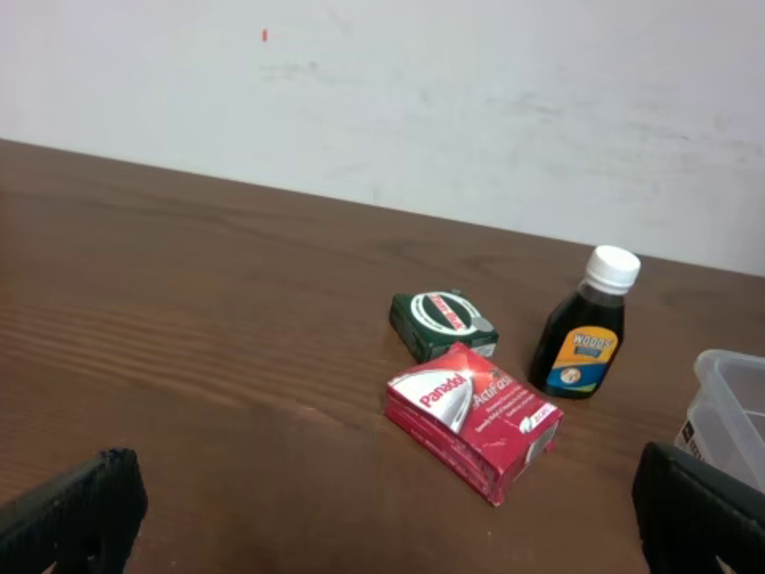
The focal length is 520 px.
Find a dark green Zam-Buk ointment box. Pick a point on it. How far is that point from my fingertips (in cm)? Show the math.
Where the fingertips would meet: pixel (372, 471), depth ≈ 9.5 cm
Dark green Zam-Buk ointment box: pixel (439, 321), depth ≈ 38.8 cm
Ahead = object depth - fingertip depth = 38.8 - 9.5 = 29.3 cm
Right of the fingertips ≈ 4.7 cm
Down from the fingertips ≈ -0.9 cm
Distance = sqrt(ahead^2 + right^2 + down^2) = sqrt(29.3^2 + 4.7^2 + (-0.9)^2) = 29.7 cm
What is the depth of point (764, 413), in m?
0.280
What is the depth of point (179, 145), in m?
0.609
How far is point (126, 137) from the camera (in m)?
0.613
